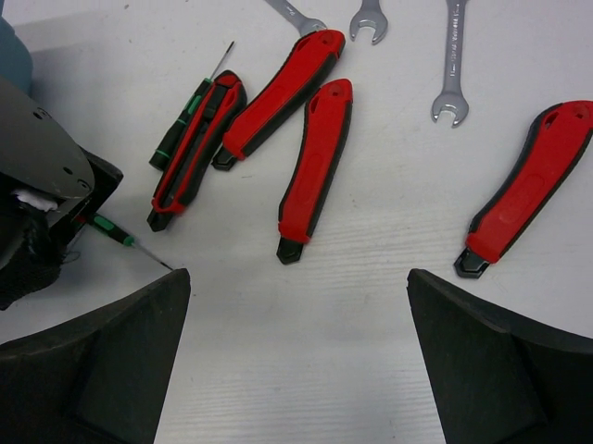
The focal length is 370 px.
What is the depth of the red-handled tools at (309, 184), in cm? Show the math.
Real size ≈ 15.8 cm
Edges: (288, 264), (337, 80)
Size in the image = √((337 − 288)² + (264 − 80)²) = 190 px
Depth = focal length × real size / size in the image = 370 × 15.8 / 190 = 30.8 cm
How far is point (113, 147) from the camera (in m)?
0.35
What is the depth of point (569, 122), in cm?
26.2
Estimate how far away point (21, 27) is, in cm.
41.3
